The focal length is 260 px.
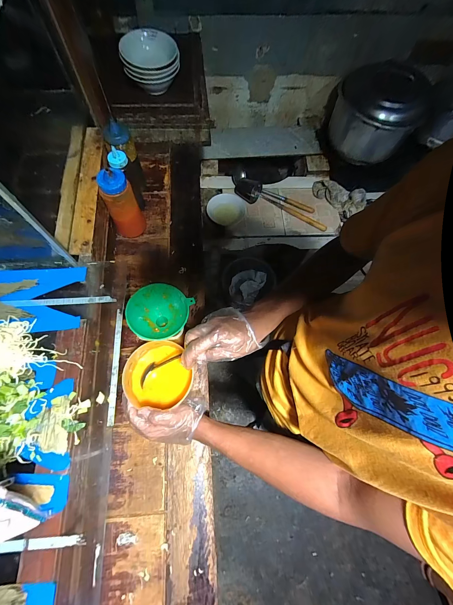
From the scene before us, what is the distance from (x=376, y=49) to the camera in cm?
103.0

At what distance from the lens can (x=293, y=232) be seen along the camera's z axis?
43.52 inches

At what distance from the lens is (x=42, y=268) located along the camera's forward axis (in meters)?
0.529

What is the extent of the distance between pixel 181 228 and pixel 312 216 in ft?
2.140

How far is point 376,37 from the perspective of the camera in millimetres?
1007

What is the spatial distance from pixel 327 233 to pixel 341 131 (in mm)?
468

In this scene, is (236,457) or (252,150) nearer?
(236,457)

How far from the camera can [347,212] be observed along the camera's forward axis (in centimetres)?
114.4

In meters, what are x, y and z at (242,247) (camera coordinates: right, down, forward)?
(0.071, -0.244, 1.165)

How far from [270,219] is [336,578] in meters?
1.608

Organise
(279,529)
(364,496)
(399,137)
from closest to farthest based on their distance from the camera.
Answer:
1. (364,496)
2. (399,137)
3. (279,529)

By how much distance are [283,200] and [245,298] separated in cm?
56.1

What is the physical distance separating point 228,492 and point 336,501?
114.2 centimetres

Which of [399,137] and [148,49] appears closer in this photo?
[148,49]

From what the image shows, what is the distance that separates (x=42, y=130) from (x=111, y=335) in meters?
0.639

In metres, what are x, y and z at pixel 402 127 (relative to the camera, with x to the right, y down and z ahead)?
(0.672, -0.668, 1.008)

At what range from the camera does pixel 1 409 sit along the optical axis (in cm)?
41.3

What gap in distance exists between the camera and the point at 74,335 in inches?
18.99

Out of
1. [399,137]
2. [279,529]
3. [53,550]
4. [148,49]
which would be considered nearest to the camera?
[53,550]

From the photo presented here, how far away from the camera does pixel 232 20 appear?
951 millimetres

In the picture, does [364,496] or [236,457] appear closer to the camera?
[364,496]

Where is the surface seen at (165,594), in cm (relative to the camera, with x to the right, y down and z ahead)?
(-10.7, 51.4, 46.3)

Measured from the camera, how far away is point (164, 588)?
1.528 feet
